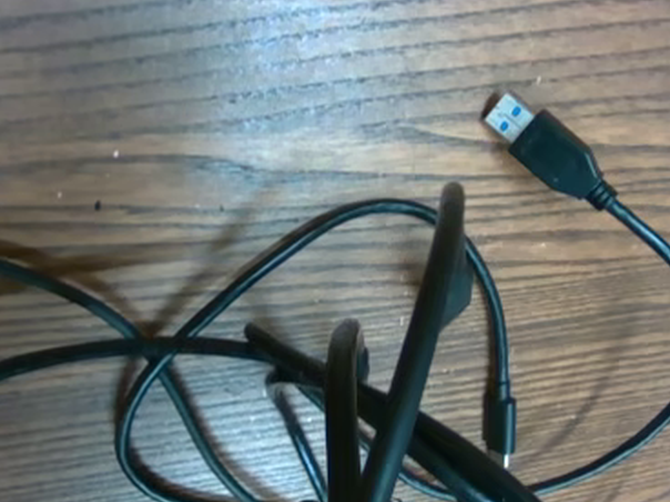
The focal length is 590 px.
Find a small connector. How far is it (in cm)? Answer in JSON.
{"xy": [548, 150], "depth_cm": 19.4}
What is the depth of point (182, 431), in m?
0.197
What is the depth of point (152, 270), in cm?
17.8
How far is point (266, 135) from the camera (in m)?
0.176
